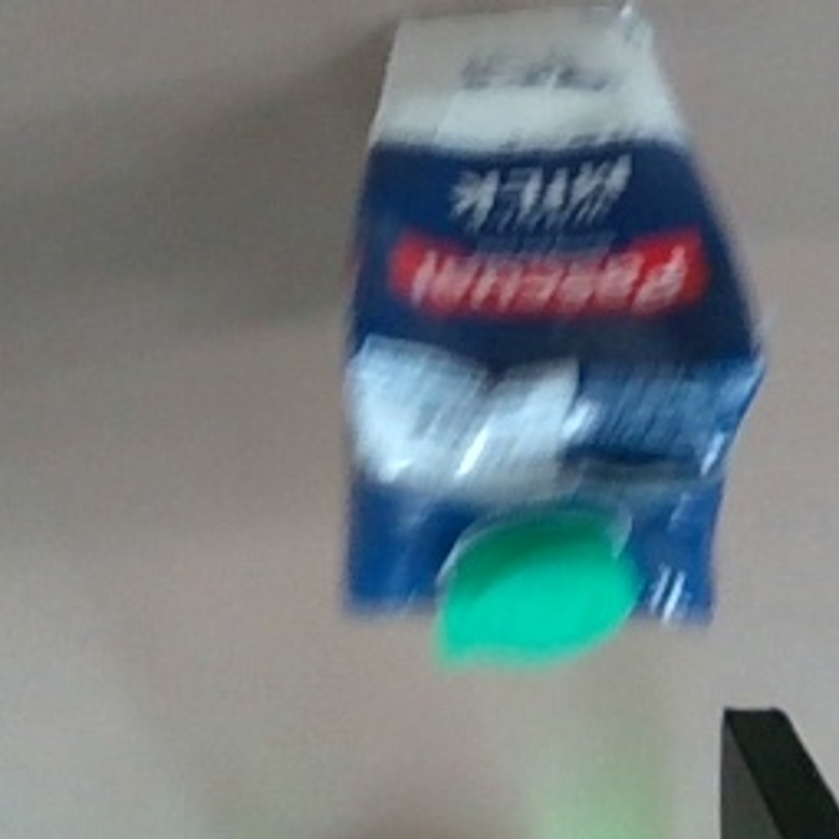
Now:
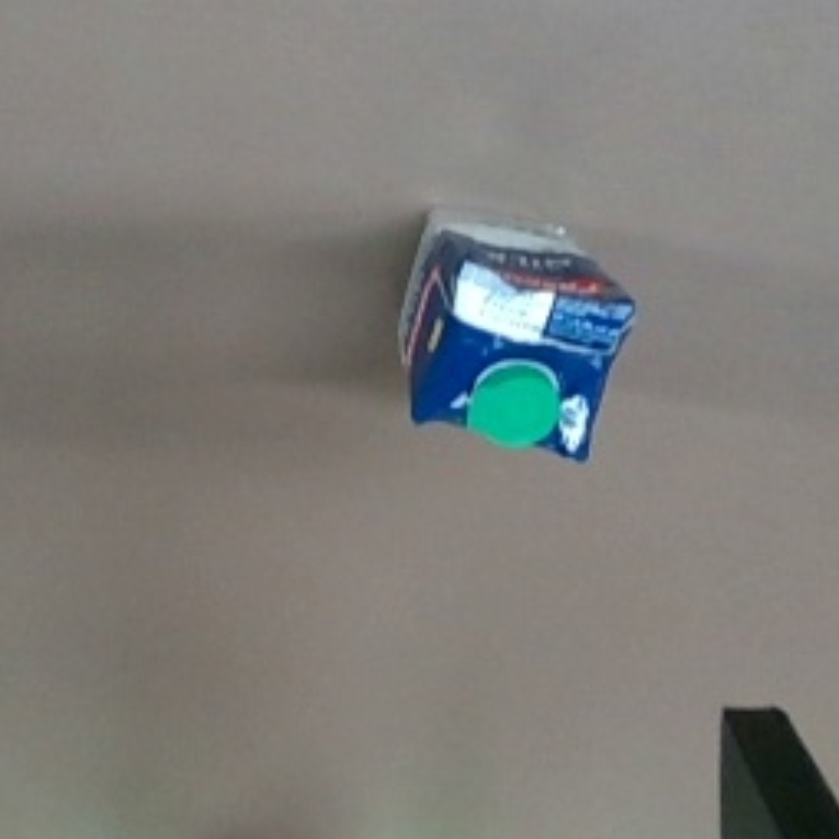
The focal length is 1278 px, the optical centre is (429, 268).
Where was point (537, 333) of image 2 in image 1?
[550, 470]
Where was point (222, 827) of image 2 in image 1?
[346, 829]
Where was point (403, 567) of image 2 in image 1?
hidden
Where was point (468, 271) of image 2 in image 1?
[373, 366]
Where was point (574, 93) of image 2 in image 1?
out of view
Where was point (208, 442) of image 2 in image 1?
[165, 423]
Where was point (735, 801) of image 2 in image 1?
on the gripper
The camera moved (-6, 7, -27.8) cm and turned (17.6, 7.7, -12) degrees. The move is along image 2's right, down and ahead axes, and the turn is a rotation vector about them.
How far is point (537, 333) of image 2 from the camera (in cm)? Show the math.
Match in image 1: (550, 470)
Lens distortion: small
With the camera's turn undone = (550, 470) rotated by (-17.6, -7.7, 12) degrees = (288, 909)
Parallax in y = 909 - 333 = 576 px
Pixels from centre = 909 - 268 = 641 px
Depth = (focal length * move down - pixels from centre * move ahead) / parallax = (1278 * 7 - 641 * (-27.8)) / 576 = (8946 - (-17819.8)) / 576 = 26765.8 / 576 = 46.5 cm
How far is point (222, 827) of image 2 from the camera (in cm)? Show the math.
Match in image 1: (346, 829)
Lens distortion: small
With the camera's turn undone = (346, 829) rotated by (-17.6, -7.7, 12) degrees = (-60, 1353)
Parallax in y = 1353 - 827 = 526 px
Pixels from centre = 1353 - 268 = 1085 px
Depth = (focal length * move down - pixels from centre * move ahead) / parallax = (1278 * 7 - 1085 * (-27.8)) / 526 = (8946 - (-30163)) / 526 = 39109 / 526 = 74.4 cm
